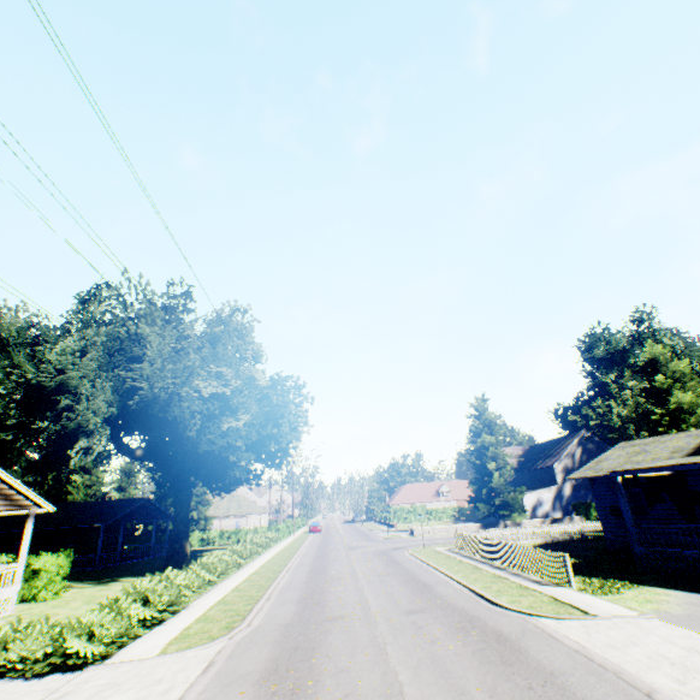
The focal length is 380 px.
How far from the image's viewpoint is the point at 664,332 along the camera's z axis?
190 feet

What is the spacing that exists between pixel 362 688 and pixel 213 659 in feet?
15.1

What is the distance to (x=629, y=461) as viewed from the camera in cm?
2286

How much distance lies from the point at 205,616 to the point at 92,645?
4499 mm

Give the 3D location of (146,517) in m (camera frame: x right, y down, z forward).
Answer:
(-20.52, 17.03, 38.15)

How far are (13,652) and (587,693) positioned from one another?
45.4 feet

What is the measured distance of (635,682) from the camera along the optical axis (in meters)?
7.30

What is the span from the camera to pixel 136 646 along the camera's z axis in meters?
11.3

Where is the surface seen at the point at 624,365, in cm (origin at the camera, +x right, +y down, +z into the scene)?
(3906, 236, 5456)

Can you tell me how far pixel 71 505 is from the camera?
37818 mm

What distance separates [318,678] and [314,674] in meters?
0.31

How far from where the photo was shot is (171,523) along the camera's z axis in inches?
1985

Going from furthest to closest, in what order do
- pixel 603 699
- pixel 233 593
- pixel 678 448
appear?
pixel 678 448 > pixel 233 593 > pixel 603 699

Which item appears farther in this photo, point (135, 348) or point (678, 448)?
point (135, 348)

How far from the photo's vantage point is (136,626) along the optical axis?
12525mm

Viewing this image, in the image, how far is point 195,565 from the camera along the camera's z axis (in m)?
19.8

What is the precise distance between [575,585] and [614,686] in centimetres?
969

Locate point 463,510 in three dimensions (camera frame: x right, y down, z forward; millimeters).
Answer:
(21646, 30888, 72179)

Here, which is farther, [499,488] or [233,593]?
[499,488]

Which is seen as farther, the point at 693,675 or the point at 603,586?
the point at 603,586

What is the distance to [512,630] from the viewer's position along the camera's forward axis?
418 inches

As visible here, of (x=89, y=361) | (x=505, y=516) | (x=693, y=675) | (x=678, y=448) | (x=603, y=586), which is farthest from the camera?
(x=505, y=516)

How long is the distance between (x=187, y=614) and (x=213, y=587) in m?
5.57
